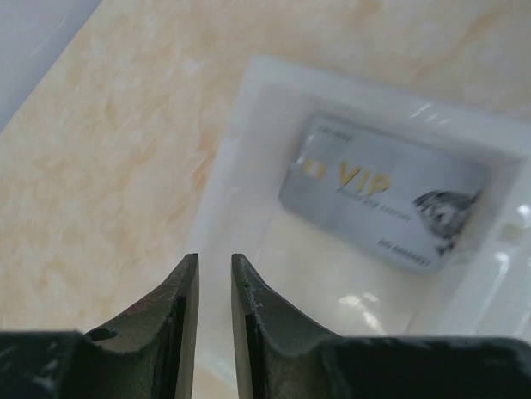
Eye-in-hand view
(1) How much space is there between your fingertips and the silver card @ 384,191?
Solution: 3.8 in
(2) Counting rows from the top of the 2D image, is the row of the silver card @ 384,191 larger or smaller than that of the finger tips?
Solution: smaller
